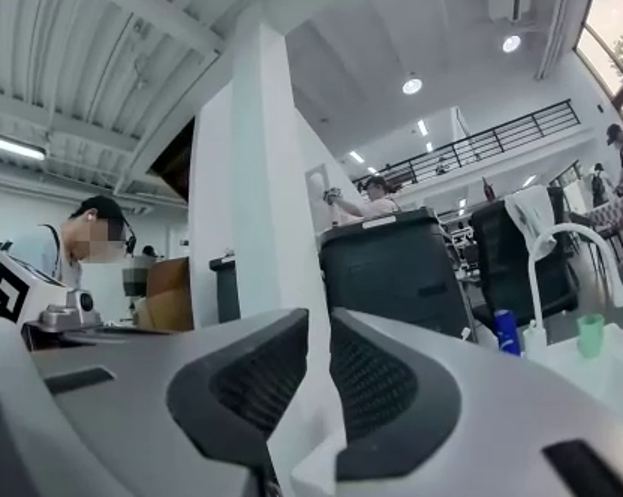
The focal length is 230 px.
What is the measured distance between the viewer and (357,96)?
5146 millimetres

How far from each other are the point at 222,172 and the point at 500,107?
660.8 cm

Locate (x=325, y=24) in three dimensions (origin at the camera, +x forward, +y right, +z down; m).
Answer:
(3.205, 0.227, -4.521)

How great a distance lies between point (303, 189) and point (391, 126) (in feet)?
19.59

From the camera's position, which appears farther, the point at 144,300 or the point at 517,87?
the point at 517,87

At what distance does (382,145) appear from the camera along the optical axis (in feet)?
20.25

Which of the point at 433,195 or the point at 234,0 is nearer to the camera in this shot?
the point at 234,0

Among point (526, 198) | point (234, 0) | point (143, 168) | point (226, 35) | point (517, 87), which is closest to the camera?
point (526, 198)

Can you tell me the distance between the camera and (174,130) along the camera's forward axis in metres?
1.81

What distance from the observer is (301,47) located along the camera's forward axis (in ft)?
12.15

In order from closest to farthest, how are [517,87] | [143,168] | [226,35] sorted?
[226,35], [143,168], [517,87]

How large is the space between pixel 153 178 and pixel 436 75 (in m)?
6.72

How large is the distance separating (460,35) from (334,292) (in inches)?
244.29

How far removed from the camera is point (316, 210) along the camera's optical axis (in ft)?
7.07

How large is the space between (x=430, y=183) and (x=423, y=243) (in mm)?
5231

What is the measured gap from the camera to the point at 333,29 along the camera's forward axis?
10.841 feet

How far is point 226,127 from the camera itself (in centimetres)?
179.2

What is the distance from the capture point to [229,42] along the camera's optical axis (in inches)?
43.76

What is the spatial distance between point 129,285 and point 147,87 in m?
1.93

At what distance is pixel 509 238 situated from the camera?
800 mm

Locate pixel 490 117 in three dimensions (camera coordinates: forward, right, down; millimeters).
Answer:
(4130, 4626, -3151)

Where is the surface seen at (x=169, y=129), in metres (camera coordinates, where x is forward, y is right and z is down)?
(1.777, -1.385, -1.070)

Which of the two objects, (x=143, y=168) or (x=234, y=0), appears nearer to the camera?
(x=234, y=0)
